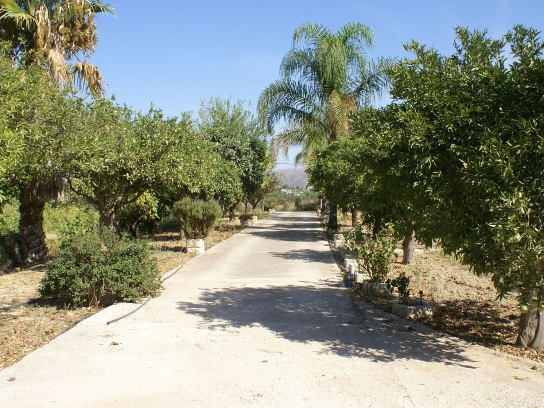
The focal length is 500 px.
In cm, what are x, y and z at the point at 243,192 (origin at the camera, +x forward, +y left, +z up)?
(2487, 144, 57)

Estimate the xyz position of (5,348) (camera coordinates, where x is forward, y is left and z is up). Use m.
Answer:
(6.05, 3.20, -1.73)

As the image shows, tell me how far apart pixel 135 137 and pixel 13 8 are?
3.87m

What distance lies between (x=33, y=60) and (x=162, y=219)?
1280 centimetres

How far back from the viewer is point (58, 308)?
320 inches

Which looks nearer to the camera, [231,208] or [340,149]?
[340,149]

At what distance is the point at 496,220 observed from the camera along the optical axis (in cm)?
475

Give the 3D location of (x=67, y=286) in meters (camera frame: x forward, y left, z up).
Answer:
(7.98, 3.24, -1.31)

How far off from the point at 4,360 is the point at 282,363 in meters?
3.10

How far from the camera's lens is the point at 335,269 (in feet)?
40.7

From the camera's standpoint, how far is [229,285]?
10.3 m

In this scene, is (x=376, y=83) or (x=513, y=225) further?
(x=376, y=83)

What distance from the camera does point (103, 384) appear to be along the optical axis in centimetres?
486

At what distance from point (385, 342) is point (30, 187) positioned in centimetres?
999

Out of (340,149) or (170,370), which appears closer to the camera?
(170,370)

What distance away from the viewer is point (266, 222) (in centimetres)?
3393

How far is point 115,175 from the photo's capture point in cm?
1184

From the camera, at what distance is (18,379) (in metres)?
4.93

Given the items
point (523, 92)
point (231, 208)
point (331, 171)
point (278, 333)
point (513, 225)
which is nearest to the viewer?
point (513, 225)

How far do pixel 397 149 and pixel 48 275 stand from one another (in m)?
5.78

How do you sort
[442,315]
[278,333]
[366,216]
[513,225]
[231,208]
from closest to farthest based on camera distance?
1. [513,225]
2. [278,333]
3. [442,315]
4. [366,216]
5. [231,208]

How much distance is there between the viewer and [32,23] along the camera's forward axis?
474 inches

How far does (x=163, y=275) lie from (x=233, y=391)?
22.6 ft
